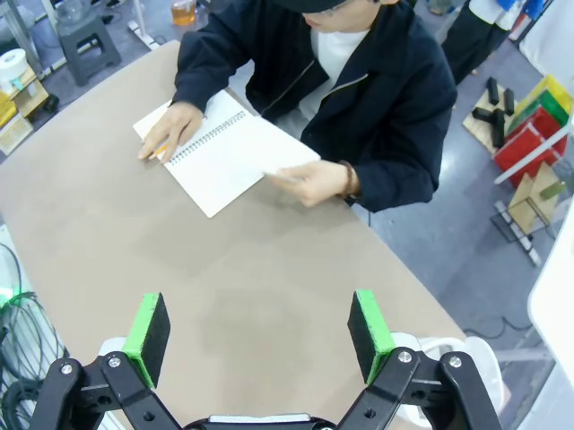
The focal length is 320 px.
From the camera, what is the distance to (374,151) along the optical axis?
2.183 feet

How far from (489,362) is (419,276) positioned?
1260mm

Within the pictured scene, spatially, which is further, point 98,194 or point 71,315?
point 98,194

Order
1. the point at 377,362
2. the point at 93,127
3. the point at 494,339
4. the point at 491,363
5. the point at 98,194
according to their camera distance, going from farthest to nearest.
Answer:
the point at 494,339
the point at 93,127
the point at 98,194
the point at 491,363
the point at 377,362

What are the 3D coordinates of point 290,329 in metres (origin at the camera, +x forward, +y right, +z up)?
(0.539, 0.004, -0.181)

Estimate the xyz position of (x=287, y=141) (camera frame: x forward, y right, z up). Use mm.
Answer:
(658, 0, 170)

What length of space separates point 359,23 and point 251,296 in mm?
495

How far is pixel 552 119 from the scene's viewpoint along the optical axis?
146.4cm

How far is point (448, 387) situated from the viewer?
0.081 m

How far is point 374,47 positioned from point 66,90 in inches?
78.33

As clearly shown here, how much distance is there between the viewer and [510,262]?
5.286ft

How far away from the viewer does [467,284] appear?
60.77 inches

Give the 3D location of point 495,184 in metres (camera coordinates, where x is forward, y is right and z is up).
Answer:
(1.770, 1.322, 0.245)

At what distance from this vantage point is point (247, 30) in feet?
2.069

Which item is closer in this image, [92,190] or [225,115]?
[92,190]

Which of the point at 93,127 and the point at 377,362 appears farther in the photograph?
the point at 93,127

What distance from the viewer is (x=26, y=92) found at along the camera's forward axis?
4.752 feet

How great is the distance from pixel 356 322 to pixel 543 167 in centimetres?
197.1

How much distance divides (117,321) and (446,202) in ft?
5.588

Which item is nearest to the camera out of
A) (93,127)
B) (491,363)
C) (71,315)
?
(491,363)

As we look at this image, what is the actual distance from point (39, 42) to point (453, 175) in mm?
3201

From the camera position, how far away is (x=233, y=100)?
67.1 centimetres

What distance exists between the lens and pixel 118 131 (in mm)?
622
